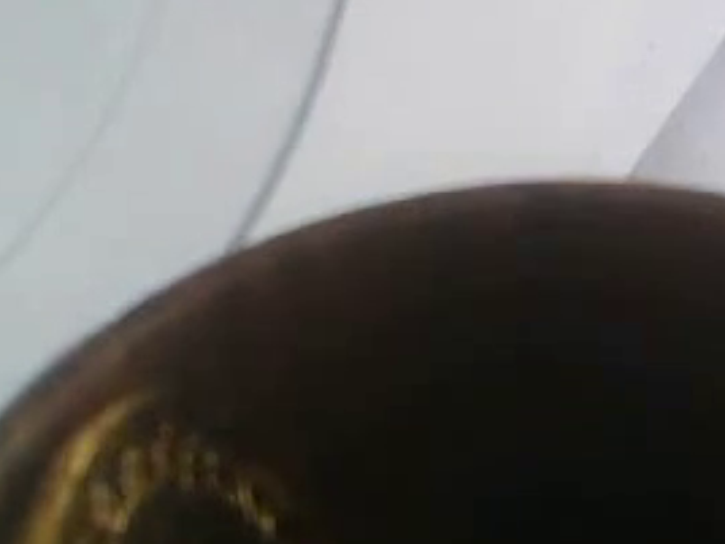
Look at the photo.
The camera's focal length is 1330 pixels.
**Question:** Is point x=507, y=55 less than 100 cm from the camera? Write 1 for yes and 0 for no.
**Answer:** 1

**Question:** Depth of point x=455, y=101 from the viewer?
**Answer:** 51.5 cm or so.

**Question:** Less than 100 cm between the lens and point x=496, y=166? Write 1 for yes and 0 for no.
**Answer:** 1

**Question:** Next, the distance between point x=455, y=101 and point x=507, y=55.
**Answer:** About 4.0 cm, straight-line.

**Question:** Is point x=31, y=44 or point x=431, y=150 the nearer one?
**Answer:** Closer: point x=31, y=44

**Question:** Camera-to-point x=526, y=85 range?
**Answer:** 57.1 cm or so.

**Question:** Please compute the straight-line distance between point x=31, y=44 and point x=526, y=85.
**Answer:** It comes to 29.7 cm.

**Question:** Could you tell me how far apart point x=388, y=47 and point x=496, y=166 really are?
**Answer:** Around 13.2 cm.

